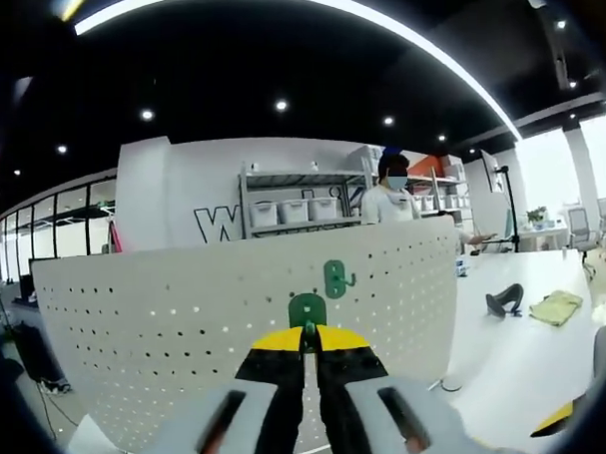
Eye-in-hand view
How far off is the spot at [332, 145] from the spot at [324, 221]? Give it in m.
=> 1.51
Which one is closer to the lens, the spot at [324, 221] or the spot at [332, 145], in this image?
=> spot at [324, 221]
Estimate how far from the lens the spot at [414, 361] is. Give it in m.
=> 0.27
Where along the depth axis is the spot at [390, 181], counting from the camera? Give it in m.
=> 1.53
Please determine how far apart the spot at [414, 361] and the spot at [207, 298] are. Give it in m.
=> 0.34
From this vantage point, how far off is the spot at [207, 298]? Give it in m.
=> 0.19
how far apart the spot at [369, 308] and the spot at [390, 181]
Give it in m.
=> 1.49
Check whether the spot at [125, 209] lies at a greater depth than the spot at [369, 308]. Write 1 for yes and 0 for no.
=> 1
